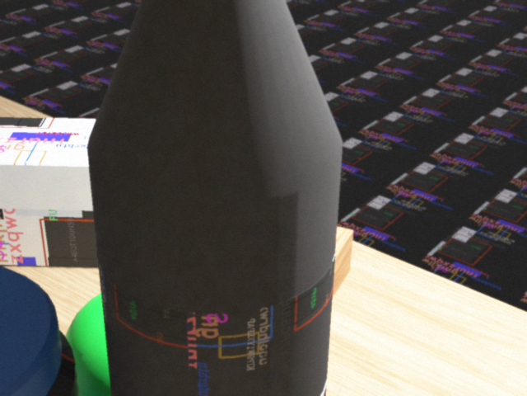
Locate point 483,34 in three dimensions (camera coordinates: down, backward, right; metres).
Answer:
(-0.520, -2.725, 0.700)

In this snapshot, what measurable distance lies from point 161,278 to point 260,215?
3.4 cm

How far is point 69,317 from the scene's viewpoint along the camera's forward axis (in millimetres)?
481

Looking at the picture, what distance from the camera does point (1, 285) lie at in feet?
0.895

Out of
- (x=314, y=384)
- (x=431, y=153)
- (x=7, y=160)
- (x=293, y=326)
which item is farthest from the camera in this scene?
(x=431, y=153)

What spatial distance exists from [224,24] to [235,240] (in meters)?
0.057

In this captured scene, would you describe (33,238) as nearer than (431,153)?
Yes

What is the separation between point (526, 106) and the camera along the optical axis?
2.245 meters

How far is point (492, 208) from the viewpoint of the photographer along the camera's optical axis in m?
1.789

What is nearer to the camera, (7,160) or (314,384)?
(314,384)

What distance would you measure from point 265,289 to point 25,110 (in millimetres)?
526

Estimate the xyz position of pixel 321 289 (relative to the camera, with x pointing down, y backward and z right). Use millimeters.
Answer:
(28, -260, 18)

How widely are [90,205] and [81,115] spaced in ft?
5.611

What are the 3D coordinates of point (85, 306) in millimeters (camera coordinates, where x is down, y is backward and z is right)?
(50, -395, -82)

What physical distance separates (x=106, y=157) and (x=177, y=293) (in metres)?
0.042

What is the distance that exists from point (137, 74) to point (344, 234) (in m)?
0.294

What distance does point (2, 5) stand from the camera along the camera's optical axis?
2.911m

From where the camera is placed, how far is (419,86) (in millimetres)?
2350

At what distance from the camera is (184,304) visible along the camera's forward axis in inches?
9.50

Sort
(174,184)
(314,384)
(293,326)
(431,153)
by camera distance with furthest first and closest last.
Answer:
1. (431,153)
2. (314,384)
3. (293,326)
4. (174,184)

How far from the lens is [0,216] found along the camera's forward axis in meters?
0.504

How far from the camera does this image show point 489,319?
484 mm
